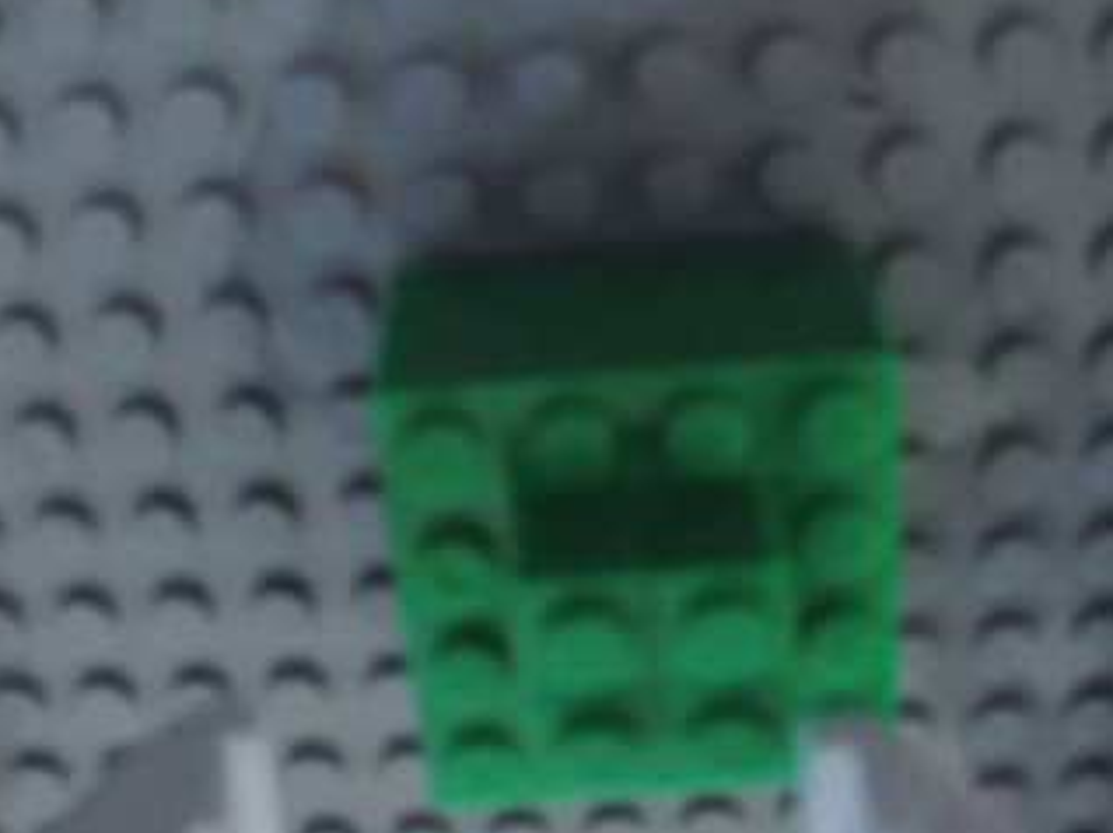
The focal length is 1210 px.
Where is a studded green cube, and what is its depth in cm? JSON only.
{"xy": [638, 446], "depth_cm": 14.6}
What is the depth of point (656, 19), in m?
0.15
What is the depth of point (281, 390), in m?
0.17
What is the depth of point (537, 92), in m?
0.15
